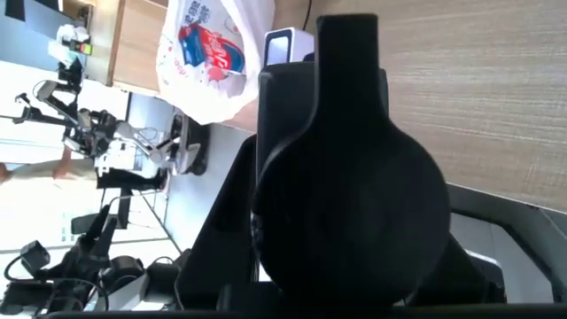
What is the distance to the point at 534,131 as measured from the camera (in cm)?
28.9

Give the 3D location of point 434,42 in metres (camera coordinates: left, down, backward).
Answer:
(-0.203, -0.153, -0.383)

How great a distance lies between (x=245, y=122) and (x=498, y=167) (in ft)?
1.810

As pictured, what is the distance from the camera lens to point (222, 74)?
0.760 metres

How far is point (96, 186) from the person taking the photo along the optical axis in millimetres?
2914

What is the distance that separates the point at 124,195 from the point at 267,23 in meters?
3.155

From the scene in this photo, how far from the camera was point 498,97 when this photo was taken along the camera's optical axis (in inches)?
12.48

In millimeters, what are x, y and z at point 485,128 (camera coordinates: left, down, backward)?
(-228, -34, -323)

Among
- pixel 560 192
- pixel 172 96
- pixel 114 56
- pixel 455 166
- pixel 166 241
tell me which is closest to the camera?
pixel 560 192

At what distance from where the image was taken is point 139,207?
11.615 feet

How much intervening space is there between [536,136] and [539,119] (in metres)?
0.017

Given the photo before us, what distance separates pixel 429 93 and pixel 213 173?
2.311 metres

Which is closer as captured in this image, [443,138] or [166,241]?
[443,138]

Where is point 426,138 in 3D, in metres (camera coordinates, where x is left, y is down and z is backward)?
(-0.187, -0.026, -0.375)

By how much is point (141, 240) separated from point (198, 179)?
37.62 inches

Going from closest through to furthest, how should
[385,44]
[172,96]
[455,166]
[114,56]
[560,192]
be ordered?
[560,192] → [455,166] → [385,44] → [172,96] → [114,56]

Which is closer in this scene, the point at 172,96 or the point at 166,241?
the point at 172,96

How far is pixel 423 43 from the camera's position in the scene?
1.297 feet

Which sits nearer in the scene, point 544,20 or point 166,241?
point 544,20

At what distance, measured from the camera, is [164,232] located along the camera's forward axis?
323.1cm

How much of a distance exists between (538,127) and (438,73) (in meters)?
0.127

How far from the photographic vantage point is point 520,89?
30.2cm

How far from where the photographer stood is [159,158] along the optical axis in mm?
2568
